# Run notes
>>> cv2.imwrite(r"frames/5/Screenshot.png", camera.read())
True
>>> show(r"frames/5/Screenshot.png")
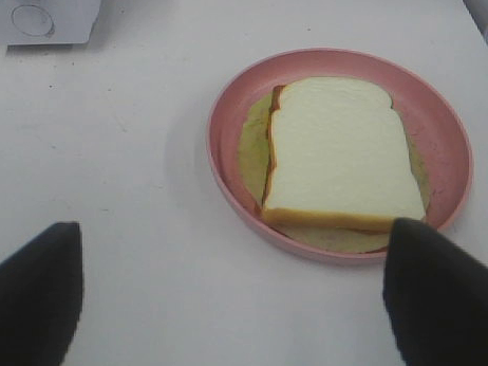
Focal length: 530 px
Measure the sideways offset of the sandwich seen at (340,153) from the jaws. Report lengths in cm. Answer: right 8.3
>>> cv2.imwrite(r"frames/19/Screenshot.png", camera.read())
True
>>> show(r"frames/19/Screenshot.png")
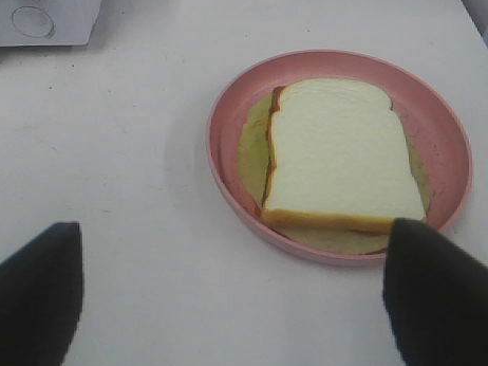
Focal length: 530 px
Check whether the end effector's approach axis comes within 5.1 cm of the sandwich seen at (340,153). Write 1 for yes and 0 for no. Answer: 0
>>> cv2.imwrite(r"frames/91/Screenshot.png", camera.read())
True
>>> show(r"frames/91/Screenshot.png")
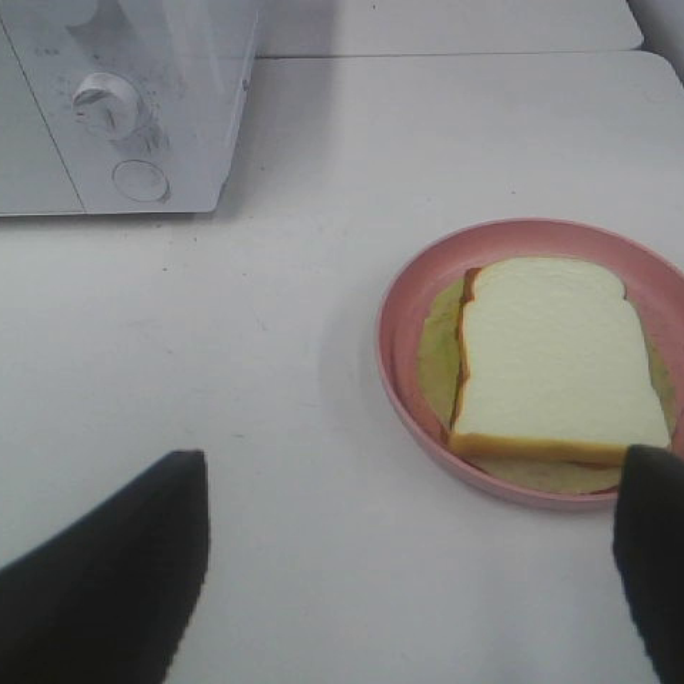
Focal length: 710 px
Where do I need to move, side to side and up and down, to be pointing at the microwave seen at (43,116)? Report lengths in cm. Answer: left 22.6; up 2.7
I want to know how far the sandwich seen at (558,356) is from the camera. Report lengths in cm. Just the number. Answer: 38.5
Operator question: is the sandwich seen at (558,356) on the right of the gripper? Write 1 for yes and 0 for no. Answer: 1
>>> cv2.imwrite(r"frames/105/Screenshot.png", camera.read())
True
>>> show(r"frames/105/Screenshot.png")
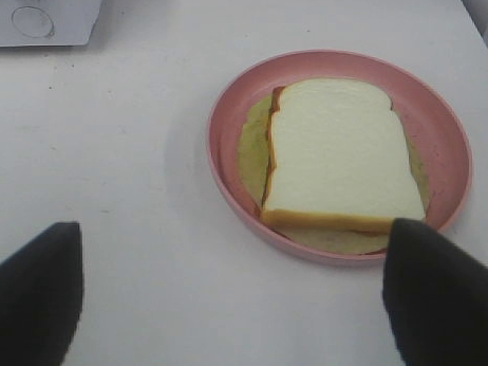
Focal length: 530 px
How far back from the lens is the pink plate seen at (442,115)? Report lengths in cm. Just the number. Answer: 44.6
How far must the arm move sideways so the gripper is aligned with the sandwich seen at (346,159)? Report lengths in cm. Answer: right 8.7
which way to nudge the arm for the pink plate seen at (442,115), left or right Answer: right
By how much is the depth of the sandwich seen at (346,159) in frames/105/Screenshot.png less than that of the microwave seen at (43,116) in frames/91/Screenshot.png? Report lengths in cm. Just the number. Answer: 7.2
